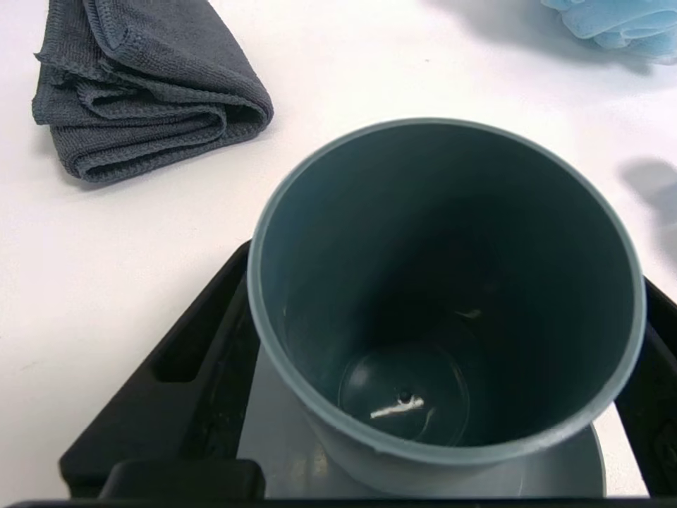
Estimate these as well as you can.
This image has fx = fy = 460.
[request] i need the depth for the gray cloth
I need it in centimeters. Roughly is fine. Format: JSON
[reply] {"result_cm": 21}
